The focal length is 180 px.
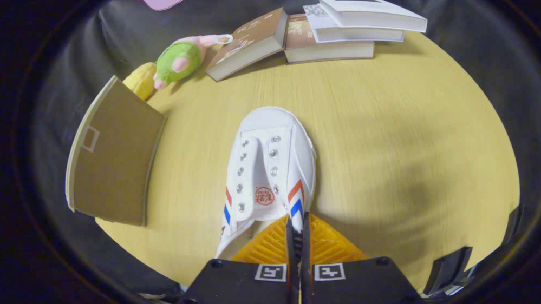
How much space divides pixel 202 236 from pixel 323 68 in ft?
1.173

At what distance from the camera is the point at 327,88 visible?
0.241 meters

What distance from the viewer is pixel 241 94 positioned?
29.9 cm

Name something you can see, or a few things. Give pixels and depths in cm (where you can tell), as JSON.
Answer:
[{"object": "brown cardboard storage box", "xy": [112, 159]}, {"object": "wooden table", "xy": [383, 126], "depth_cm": 19.0}, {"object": "white canvas shoe", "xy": [268, 164], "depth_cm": 16.9}]

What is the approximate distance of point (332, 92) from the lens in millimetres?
236

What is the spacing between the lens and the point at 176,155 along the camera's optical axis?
302 mm

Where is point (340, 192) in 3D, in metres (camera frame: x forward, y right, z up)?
(0.182, 0.076, -0.052)

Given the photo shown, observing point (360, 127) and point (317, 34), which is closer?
point (360, 127)

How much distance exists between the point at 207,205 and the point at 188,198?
0.142 feet

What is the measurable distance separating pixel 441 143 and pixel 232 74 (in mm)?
396

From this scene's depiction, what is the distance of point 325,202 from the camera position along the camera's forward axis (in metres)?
0.183

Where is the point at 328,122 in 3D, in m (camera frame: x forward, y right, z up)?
(0.220, 0.075, 0.044)

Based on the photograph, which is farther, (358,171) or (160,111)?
(160,111)

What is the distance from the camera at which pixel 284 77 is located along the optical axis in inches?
11.08

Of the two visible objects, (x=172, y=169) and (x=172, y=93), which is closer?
(x=172, y=169)

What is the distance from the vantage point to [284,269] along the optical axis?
6.7cm

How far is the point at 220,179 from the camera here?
0.799 feet

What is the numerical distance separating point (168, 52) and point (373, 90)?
463mm
